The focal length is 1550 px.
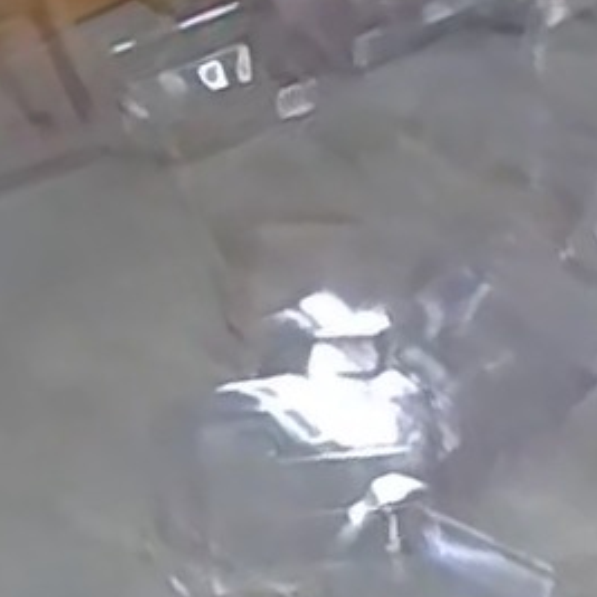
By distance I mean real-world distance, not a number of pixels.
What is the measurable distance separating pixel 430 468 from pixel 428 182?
5.09 inches

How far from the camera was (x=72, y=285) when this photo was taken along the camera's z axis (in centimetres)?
55.3

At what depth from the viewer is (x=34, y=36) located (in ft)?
2.070

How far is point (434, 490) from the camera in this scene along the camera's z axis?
18.76 inches

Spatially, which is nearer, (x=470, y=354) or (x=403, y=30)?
(x=470, y=354)

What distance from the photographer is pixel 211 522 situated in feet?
1.559

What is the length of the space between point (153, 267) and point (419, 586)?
0.163m

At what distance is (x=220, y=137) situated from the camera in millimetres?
611

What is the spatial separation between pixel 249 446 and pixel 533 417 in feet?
0.296

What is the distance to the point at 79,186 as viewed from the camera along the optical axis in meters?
0.584

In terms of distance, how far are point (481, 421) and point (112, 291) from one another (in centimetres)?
14.0

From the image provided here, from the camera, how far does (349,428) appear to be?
0.495 m

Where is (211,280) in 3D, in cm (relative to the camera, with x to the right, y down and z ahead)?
(-3.1, -0.6, 54.8)

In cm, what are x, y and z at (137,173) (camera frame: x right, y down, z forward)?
(-6.1, -4.8, 58.6)

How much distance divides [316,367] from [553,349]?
0.077 meters

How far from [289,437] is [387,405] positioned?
33mm

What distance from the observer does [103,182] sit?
0.584 meters

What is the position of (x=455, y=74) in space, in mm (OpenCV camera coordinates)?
(62, -89, 611)

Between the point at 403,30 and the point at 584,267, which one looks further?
the point at 403,30

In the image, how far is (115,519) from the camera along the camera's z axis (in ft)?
1.568
